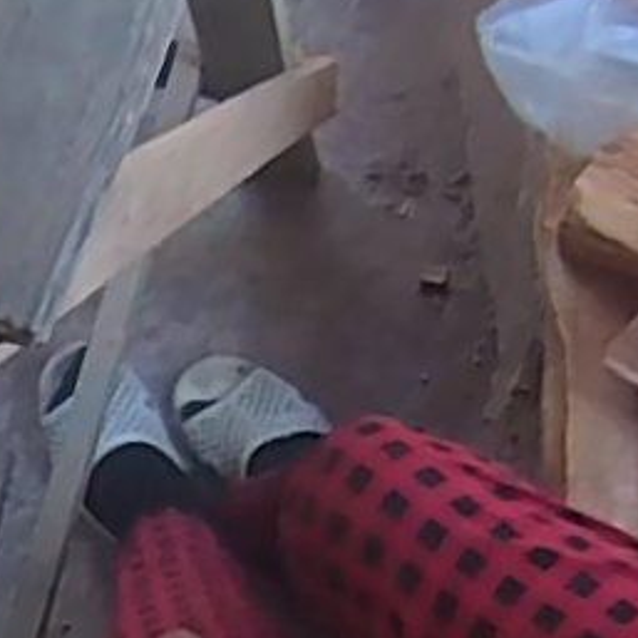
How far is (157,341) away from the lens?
3.863 ft

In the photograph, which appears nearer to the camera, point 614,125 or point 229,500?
point 614,125

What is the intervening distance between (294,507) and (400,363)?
506 mm

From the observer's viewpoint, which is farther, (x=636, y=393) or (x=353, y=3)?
(x=353, y=3)

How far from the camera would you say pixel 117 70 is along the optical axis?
21.03 inches

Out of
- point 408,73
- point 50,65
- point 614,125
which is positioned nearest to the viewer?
point 50,65

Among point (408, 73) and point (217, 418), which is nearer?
point (217, 418)

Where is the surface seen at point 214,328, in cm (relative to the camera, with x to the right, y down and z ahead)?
(-8.8, 0.8, 118.1)

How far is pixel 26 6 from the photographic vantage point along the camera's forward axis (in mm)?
549

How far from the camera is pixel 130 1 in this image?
21.62 inches

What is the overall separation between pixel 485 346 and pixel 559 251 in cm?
33.8

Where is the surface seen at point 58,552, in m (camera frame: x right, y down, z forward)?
(-0.171, 0.154, 0.921)

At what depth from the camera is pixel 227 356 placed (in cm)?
116.0

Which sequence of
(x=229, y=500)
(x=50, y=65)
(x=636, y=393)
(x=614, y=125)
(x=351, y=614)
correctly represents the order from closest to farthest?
1. (x=50, y=65)
2. (x=351, y=614)
3. (x=636, y=393)
4. (x=614, y=125)
5. (x=229, y=500)

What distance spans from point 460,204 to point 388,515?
65.5 cm

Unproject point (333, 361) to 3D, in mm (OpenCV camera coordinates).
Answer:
(13, 36, 1169)

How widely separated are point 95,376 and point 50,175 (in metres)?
0.483

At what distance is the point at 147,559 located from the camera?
911 millimetres

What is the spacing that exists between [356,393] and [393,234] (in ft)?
0.524

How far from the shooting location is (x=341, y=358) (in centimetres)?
117.0

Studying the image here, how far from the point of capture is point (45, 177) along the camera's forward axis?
51.3 cm

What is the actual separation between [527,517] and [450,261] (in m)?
0.617

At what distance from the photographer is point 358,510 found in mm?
622
